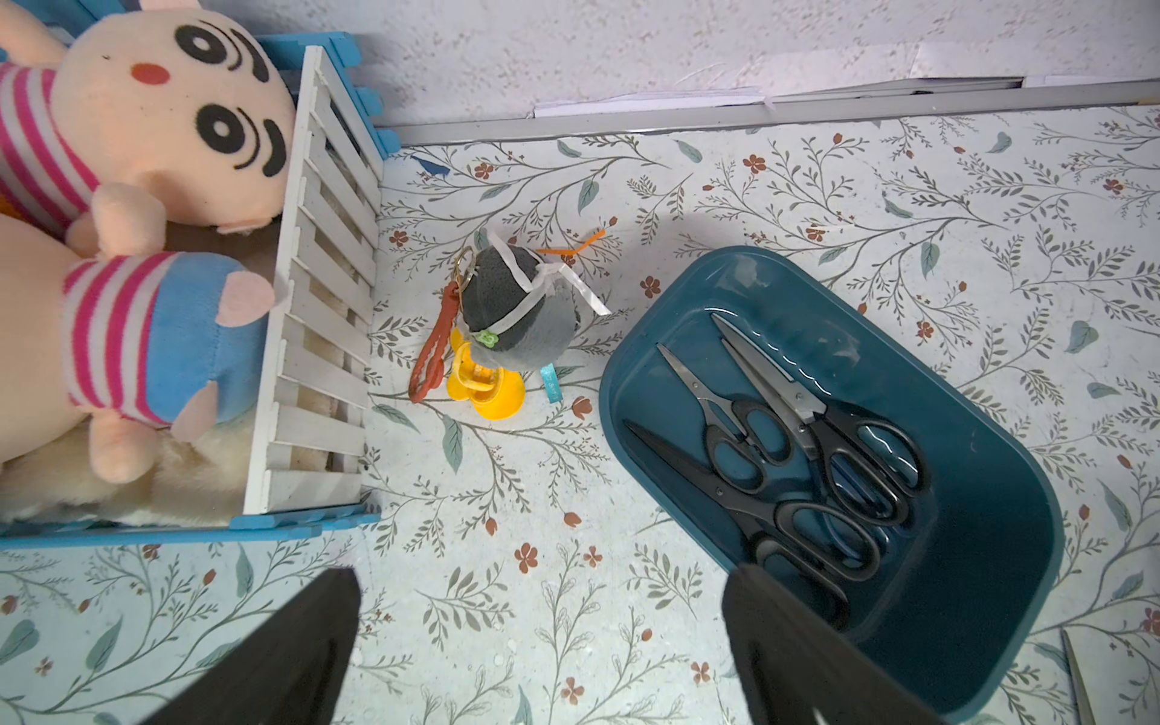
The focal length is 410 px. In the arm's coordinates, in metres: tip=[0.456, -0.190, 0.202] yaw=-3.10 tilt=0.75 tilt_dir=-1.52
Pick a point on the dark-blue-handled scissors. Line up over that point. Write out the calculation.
Dark-blue-handled scissors: pixel (747, 444)
Going straight down, the gripper lands at: (556, 521)
Gap right in the image ≈ 0.133 m
Gap up in the image ≈ 0.048 m
Image right, in the arm's axes = (cos(yaw), sin(yaw)) = (cos(-3.10), sin(-3.10)) = (-0.999, -0.042)
Image up, in the arm's axes = (-sin(yaw), cos(yaw)) = (0.042, -0.999)
Move = gap right · image right + gap up · image up = 0.133 · (-0.999, -0.042) + 0.048 · (0.042, -0.999) = (-0.131, -0.054) m
Target = tip + move = (0.456, -0.190) + (-0.131, -0.054) = (0.325, -0.244) m
Length of the move = √((-0.131)² + (-0.054)²) = 0.142 m
Lined up to begin with (within 0.02 m)? 0.142 ≥ 0.02, so no
